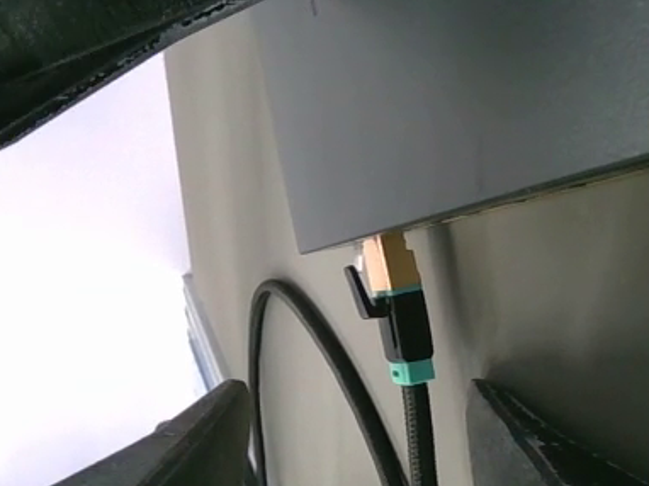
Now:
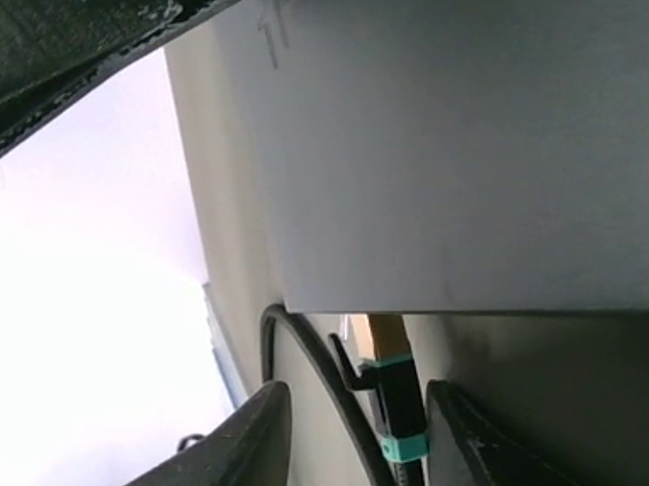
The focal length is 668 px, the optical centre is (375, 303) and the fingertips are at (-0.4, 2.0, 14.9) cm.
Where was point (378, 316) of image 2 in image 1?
[392, 247]
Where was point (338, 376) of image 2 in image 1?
[337, 342]
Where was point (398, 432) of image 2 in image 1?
[409, 356]
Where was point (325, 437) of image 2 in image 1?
[314, 408]
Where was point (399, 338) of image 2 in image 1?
[412, 271]
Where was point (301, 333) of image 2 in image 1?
[297, 303]
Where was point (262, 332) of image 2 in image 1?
[252, 310]
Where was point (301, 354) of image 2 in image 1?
[296, 323]
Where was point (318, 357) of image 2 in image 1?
[315, 324]
